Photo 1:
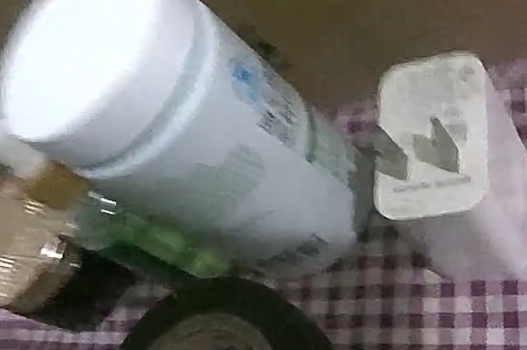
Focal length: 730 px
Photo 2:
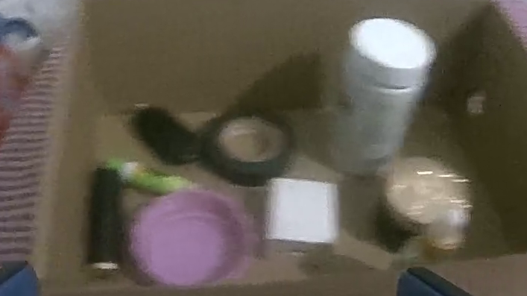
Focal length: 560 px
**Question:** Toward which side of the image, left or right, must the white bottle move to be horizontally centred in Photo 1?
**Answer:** right

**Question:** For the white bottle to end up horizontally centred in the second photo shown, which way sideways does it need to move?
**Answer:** left

